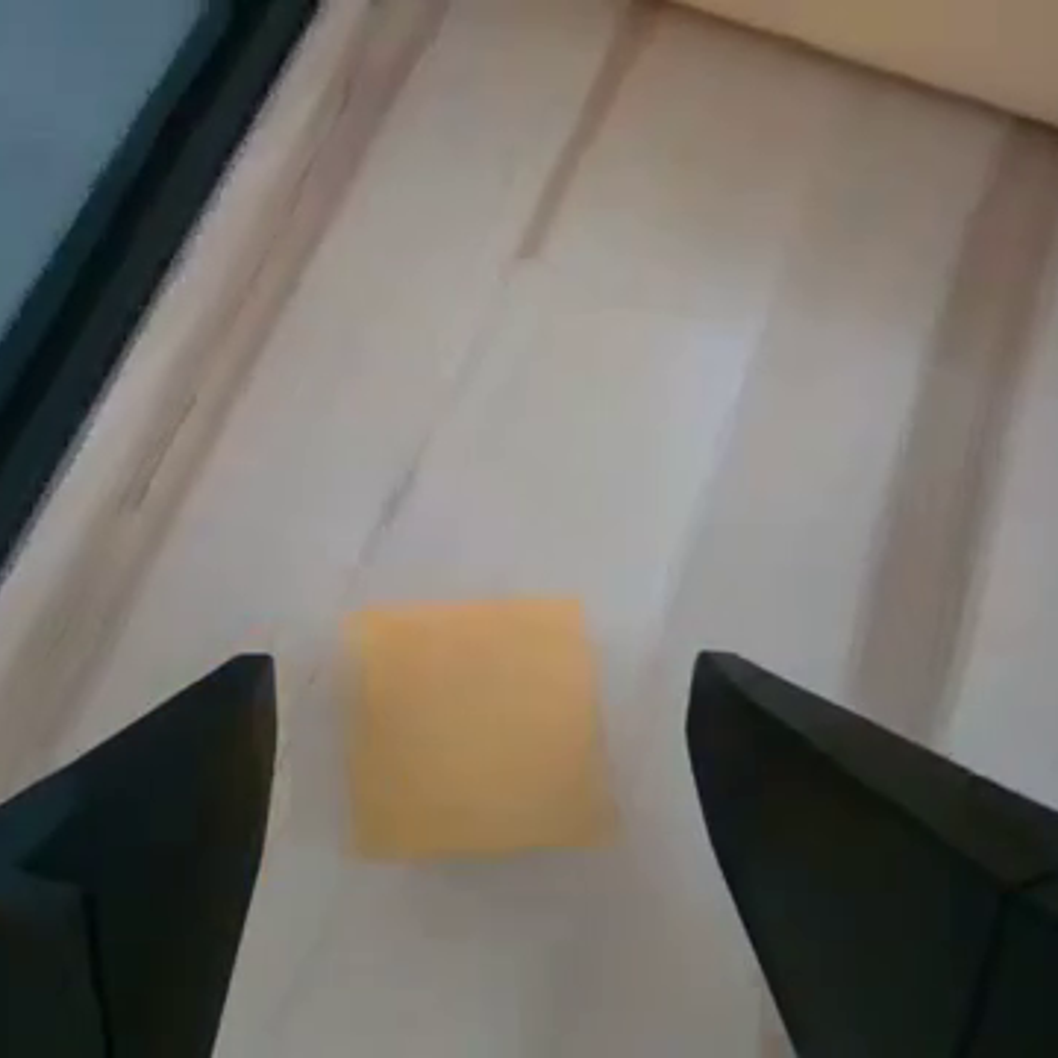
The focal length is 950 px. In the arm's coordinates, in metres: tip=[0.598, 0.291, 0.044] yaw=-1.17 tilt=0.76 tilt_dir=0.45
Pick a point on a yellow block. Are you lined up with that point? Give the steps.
Yellow block: at (480, 774)
Where the gripper would land, going straight down: (473, 754)
Error right in the image ≈ 0.001 m
Error up in the image ≈ -0.003 m
Image right, in the arm's axes = (cos(yaw), sin(yaw)) = (cos(-1.17), sin(-1.17)) = (0.390, -0.921)
Image up, in the arm's axes = (-sin(yaw), cos(yaw)) = (0.921, 0.390)
Move = error right × image right + error up × image up = 0.001 × (0.390, -0.921) + (-0.003) × (0.921, 0.390) = (-0.002, -0.002) m
Target = tip + move = (0.598, 0.291) + (-0.002, -0.002) = (0.596, 0.289) m
Length of the move = √((-0.002)² + (-0.002)²) = 0.003 m
Lined up (within 0.02 m)? 0.003 < 0.02, so yes
